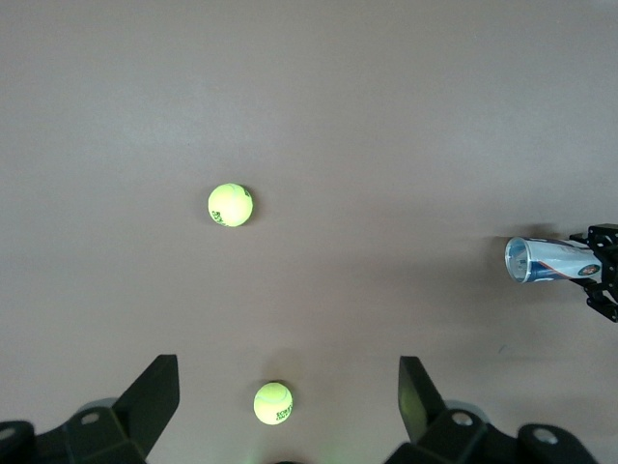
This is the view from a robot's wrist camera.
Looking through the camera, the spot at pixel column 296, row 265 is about 0.645 metres away.
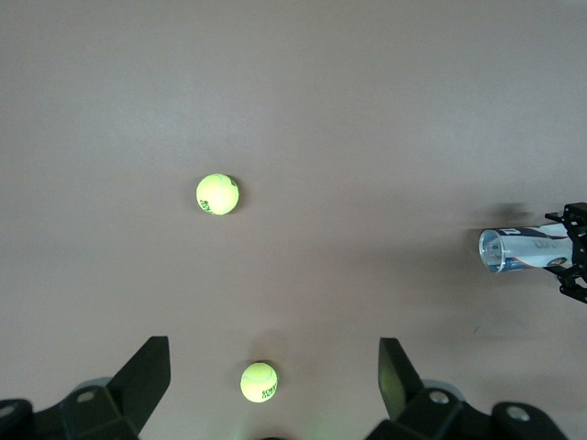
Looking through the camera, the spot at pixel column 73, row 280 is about 0.651 metres away.
